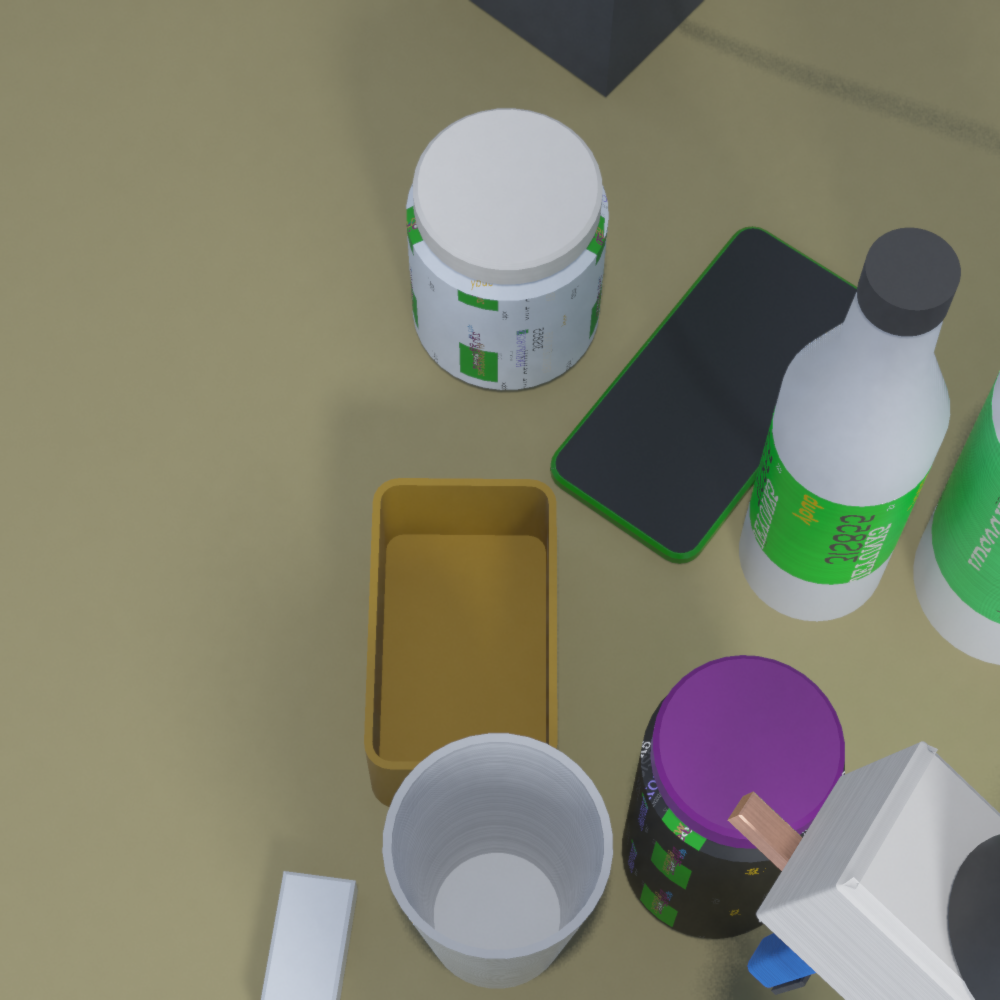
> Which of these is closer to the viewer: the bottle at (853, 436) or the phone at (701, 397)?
The nearer one is the bottle.
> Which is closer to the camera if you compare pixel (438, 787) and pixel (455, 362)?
Pixel (438, 787), by the look of it.
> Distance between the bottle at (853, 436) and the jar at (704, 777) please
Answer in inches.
5.1 in
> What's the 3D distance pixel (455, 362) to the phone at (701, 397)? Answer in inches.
Best guess: 4.1 in.
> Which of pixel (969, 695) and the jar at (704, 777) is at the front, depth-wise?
Closer: the jar at (704, 777)
